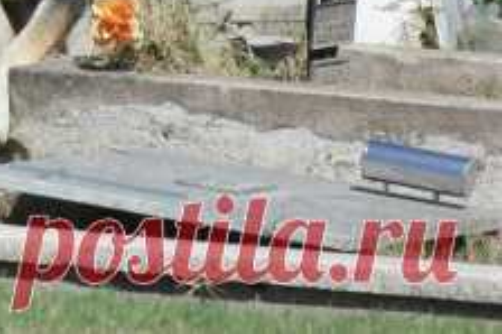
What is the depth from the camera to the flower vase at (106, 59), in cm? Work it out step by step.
Opposite edges: (75, 64), (138, 52)
Physical size across the view ≈ 22.0 cm
Size in the image = sqrt((138 - 75)^2 + (64 - 52)^2) = 64 px
Focal length ≈ 4700 px
Depth = focal length * physical size / size in the image = 4700 * 22.0 / 64 = 1615.6 cm
